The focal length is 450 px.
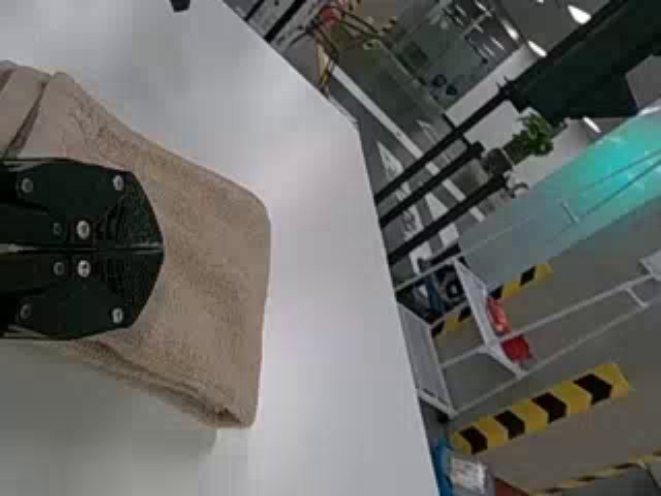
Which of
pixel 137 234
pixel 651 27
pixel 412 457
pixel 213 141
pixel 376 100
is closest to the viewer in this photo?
pixel 137 234

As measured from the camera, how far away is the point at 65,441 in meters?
0.184

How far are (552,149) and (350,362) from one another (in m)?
10.233

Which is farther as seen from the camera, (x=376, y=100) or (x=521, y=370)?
(x=376, y=100)

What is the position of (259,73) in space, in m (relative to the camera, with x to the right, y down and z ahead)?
(-0.109, -0.266, 0.676)

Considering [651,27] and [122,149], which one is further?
[651,27]

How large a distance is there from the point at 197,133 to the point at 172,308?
0.774 feet

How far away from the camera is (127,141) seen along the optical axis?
315mm

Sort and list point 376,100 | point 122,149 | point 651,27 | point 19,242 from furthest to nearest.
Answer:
point 376,100, point 651,27, point 122,149, point 19,242

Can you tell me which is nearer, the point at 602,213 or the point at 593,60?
the point at 593,60

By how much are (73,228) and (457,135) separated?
220.8 centimetres

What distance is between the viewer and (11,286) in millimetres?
121

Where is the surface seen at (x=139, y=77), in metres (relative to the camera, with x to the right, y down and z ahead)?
(-0.181, -0.161, 0.414)

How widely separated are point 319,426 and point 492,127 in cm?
971.2

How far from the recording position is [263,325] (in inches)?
13.32

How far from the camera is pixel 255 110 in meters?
0.581

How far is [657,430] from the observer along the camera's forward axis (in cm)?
205.8

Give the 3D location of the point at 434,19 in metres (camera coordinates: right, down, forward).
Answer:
(1.759, -3.871, 7.621)

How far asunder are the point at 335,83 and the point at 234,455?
16.704ft

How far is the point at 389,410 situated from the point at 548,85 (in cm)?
195.0

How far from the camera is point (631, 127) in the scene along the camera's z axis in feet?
7.941

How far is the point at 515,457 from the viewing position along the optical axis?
216.5 centimetres

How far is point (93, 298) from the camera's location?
156 mm
